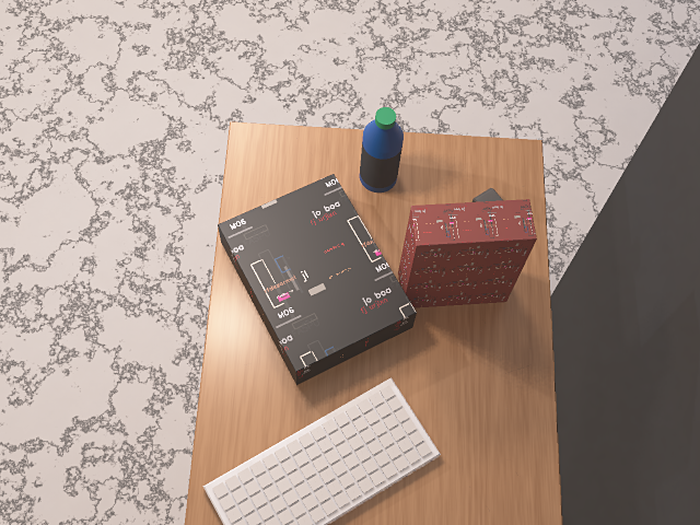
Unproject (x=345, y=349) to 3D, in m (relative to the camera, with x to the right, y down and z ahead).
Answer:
(-0.007, 0.122, 1.325)

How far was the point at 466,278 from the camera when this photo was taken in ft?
4.353

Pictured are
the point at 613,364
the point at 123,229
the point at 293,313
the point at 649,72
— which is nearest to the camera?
the point at 293,313

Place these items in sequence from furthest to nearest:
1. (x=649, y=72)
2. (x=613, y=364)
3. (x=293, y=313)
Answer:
(x=649, y=72), (x=613, y=364), (x=293, y=313)

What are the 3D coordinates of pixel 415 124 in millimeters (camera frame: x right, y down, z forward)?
(163, -346, 2357)

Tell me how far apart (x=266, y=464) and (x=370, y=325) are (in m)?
0.239

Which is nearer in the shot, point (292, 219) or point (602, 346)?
point (292, 219)

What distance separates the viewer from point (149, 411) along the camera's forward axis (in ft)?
6.643

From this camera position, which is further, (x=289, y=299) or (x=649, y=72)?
(x=649, y=72)

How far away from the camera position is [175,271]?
216.4cm

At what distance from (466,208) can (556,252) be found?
1034mm

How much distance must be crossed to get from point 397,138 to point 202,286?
901mm

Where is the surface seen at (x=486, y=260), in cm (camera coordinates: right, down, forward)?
(18.5, -0.2, 127.7)

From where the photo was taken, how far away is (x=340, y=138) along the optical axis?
60.43 inches

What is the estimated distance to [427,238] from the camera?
122.1 cm

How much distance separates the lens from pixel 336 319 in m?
1.335

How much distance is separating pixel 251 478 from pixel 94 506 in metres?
0.788

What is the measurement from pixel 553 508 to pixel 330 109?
4.370 ft

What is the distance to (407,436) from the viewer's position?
1316 mm

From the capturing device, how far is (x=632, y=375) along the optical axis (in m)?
1.541

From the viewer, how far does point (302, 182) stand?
1498mm

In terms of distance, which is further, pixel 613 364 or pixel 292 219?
pixel 613 364

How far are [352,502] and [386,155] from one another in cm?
49.9
